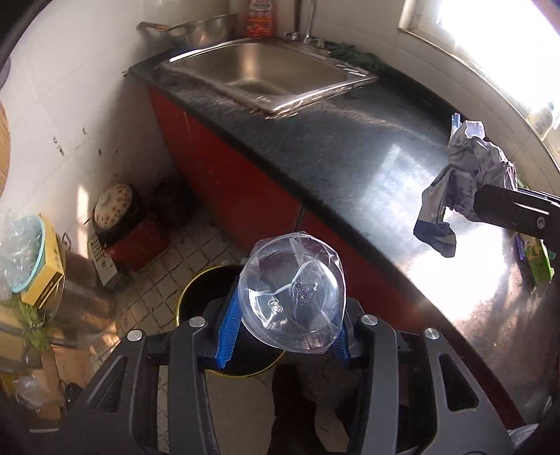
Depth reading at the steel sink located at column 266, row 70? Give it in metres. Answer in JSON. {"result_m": 0.585}
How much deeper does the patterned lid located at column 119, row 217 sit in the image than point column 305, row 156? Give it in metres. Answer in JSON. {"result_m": 0.419}
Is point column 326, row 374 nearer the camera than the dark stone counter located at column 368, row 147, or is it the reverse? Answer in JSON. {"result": "dark stone counter located at column 368, row 147"}
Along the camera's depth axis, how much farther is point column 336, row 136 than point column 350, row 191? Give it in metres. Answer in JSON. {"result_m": 0.044}
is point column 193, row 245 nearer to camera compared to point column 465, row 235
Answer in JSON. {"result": false}
